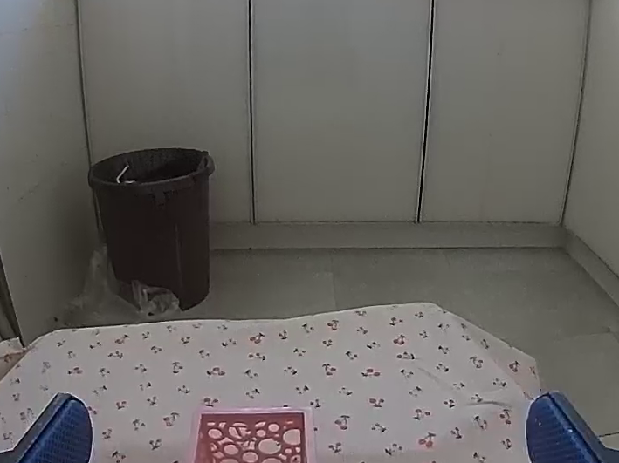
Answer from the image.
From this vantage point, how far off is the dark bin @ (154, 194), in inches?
approx. 37.8 in
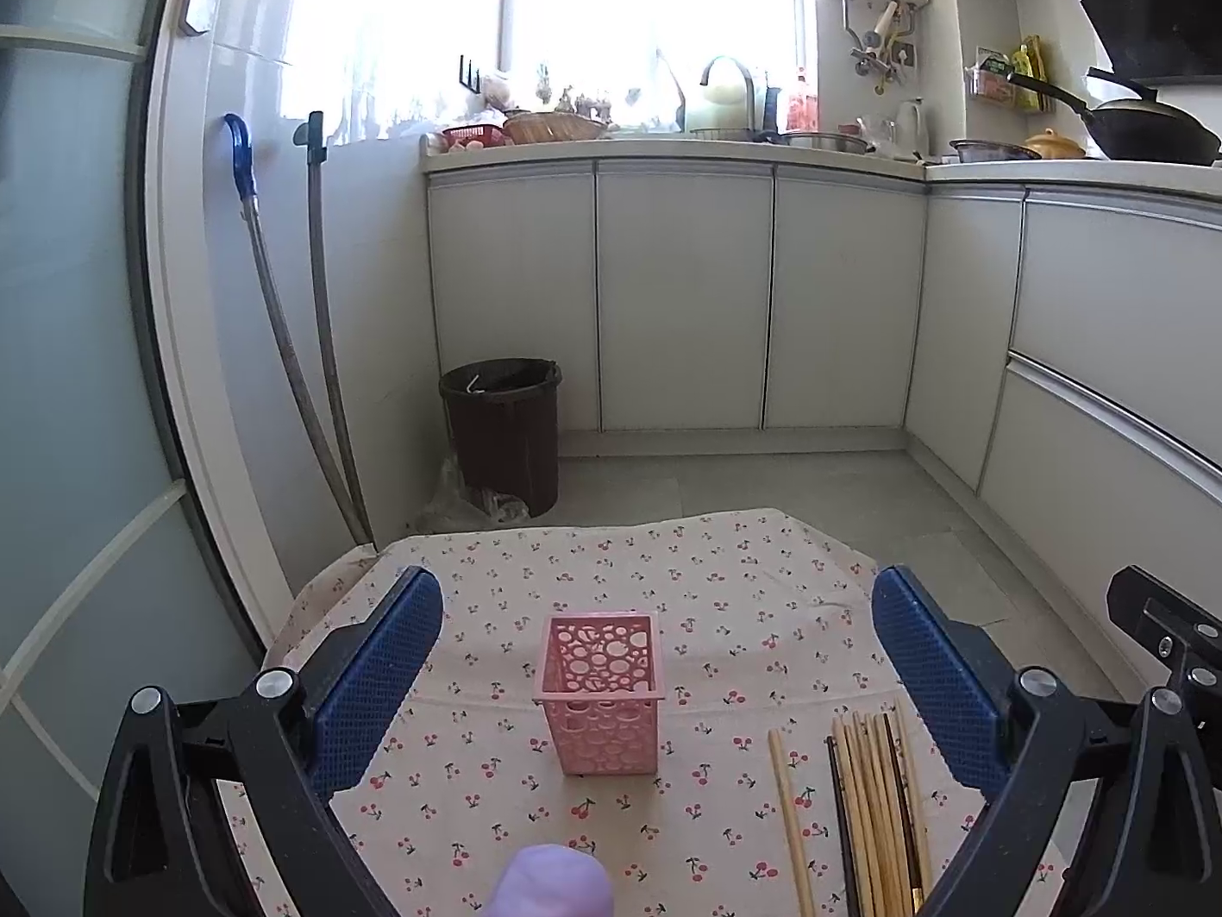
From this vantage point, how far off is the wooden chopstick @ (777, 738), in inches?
approx. 13.3 in
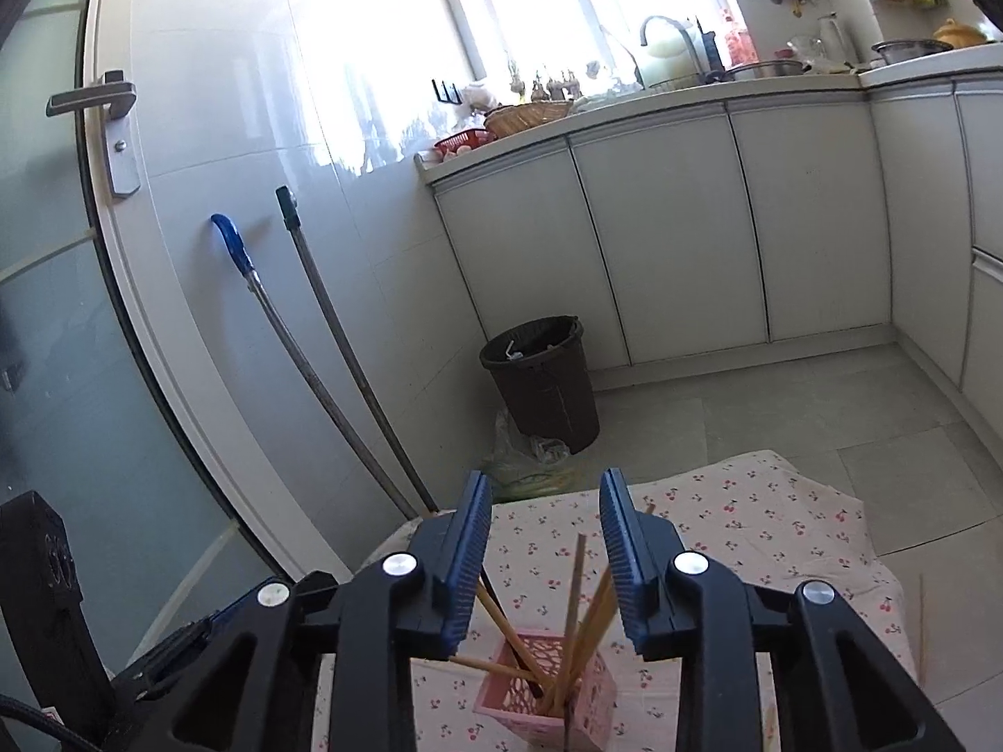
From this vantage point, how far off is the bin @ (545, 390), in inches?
approx. 38.4 in
